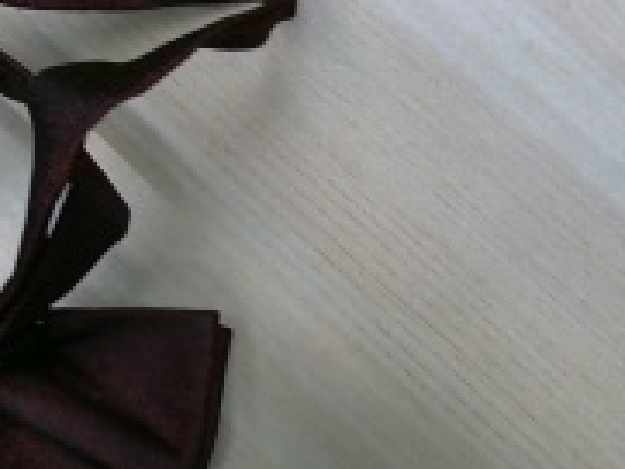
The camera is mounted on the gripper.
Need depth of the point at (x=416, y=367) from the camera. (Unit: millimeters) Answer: 149mm
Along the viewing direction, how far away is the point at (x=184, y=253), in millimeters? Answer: 151mm
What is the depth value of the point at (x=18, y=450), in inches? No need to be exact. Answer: 5in
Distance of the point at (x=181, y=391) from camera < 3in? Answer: No
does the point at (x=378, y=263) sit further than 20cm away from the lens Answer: No
